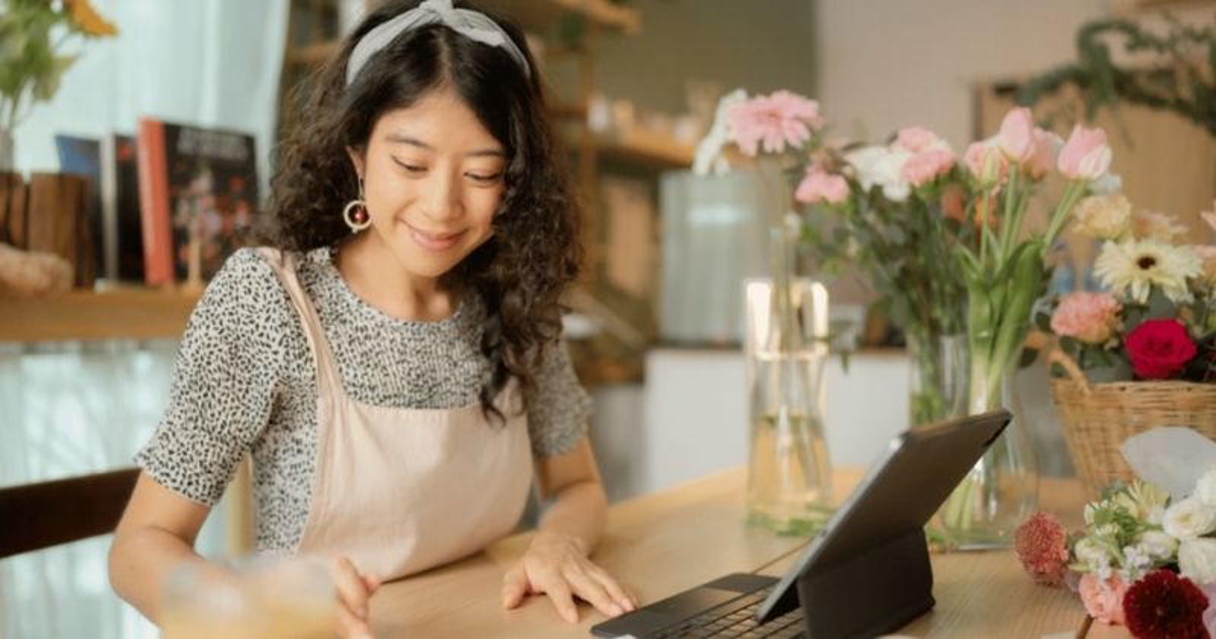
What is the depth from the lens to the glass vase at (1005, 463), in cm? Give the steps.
Opposite edges: (1015, 379), (934, 540)
Actual span across the view ≈ 20.1 cm
Span in the image = √((1015 − 934)² + (540 − 379)²) = 180 px
Focal length ≈ 1130 px
Distance = focal length × actual span / span in the image = 1130 × 20.1 / 180 = 126.2 cm
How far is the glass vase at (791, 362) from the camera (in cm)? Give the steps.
Opposite edges: (789, 229), (787, 535)
Actual span across the view ≈ 37.5 cm
Span in the image = √((789 − 787)² + (535 − 229)²) = 306 px
Distance = focal length × actual span / span in the image = 1130 × 37.5 / 306 = 138.5 cm
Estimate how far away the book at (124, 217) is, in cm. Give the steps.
Opposite edges: (116, 133), (124, 282)
Actual span across the view ≈ 23.3 cm
Span in the image = √((124 − 116)² + (282 − 133)²) = 149 px
Distance = focal length × actual span / span in the image = 1130 × 23.3 / 149 = 176.7 cm
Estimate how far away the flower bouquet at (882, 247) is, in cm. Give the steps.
Opposite edges: (907, 129), (924, 424)
Actual span across the view ≈ 35.1 cm
Span in the image = √((924 − 907)² + (424 − 129)²) = 295 px
Distance = focal length × actual span / span in the image = 1130 × 35.1 / 295 = 134.5 cm
